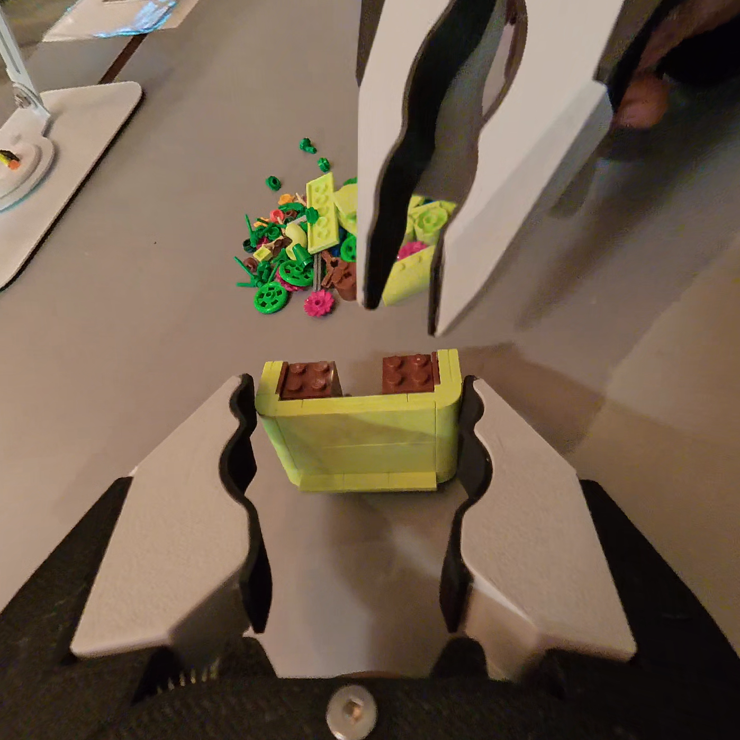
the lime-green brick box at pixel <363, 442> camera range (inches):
5.3
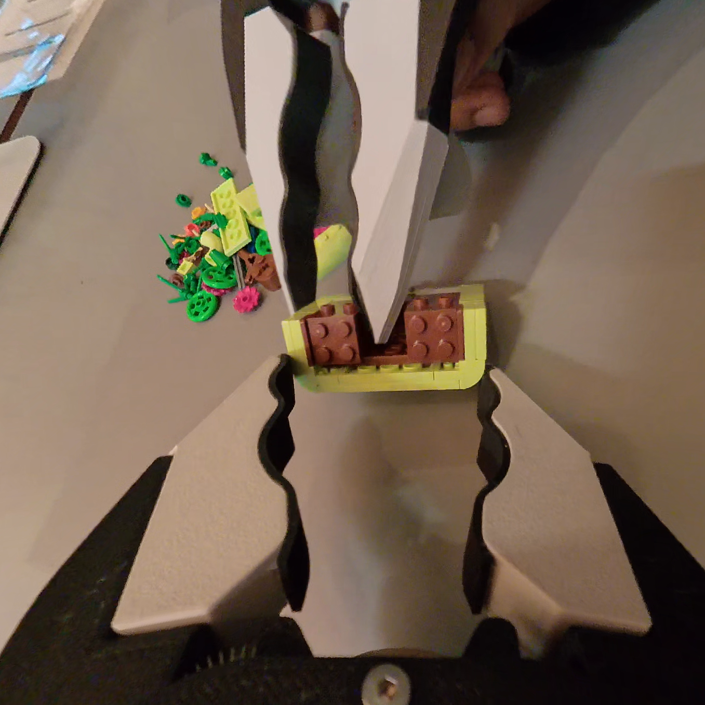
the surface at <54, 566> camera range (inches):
7.9
